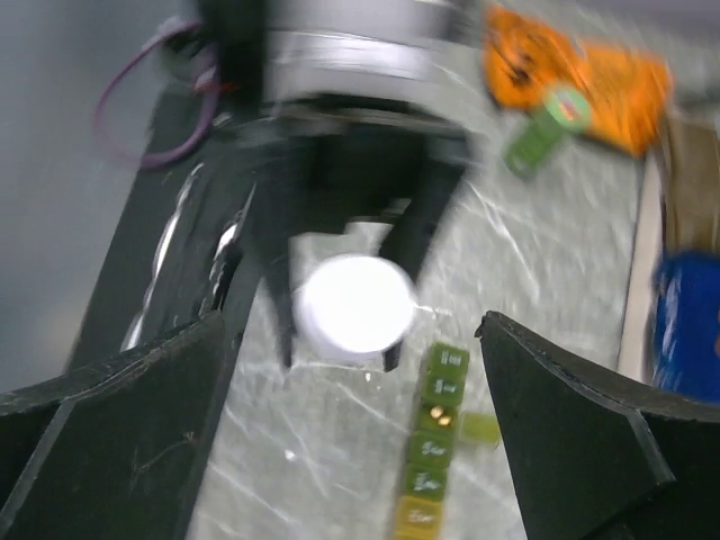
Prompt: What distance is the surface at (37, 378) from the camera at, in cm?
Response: about 40.9 cm

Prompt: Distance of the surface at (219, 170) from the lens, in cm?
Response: about 49.5 cm

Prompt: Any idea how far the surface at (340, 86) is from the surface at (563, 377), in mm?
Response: about 136 mm

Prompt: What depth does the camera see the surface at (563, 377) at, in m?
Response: about 0.089 m

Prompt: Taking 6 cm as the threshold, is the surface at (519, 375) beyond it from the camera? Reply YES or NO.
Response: YES

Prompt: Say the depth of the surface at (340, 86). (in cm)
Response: about 17.4 cm

